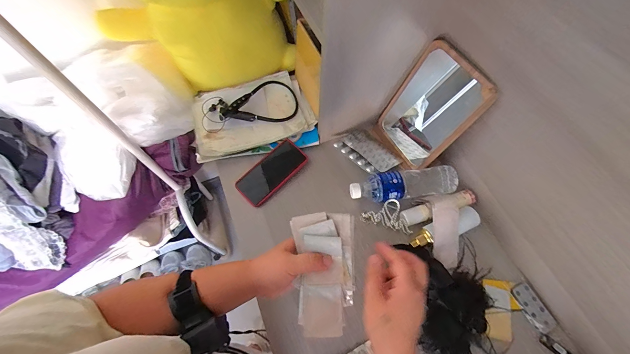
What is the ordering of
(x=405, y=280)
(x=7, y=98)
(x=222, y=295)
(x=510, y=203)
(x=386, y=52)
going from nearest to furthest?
1. (x=405, y=280)
2. (x=222, y=295)
3. (x=386, y=52)
4. (x=510, y=203)
5. (x=7, y=98)

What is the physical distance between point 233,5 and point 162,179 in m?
0.573

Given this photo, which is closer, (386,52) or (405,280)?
(405,280)

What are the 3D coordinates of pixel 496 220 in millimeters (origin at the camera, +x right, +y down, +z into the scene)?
(391, 94, 587)

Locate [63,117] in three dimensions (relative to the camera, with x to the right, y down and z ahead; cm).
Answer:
(-61.4, -14.5, 66.4)

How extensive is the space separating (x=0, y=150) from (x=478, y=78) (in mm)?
1068

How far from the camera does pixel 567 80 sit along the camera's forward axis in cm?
46.7

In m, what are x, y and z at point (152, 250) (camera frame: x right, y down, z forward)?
(-0.546, 0.248, 0.913)

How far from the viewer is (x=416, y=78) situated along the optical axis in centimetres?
62.5

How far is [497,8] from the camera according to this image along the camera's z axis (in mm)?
437

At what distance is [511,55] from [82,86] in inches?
38.45

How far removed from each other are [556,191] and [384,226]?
33.0 cm

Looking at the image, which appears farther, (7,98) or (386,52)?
(7,98)

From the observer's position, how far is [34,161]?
684 millimetres

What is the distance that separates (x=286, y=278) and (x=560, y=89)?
564mm

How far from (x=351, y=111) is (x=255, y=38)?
0.920ft

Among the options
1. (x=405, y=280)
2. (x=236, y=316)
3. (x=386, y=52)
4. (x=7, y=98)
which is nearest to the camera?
(x=405, y=280)

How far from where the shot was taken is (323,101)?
552mm

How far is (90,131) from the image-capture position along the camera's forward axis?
660 mm

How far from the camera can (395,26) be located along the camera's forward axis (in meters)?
0.454

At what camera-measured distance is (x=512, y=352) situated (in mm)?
508

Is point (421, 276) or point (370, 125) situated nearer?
point (421, 276)

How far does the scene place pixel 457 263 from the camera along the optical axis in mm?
542
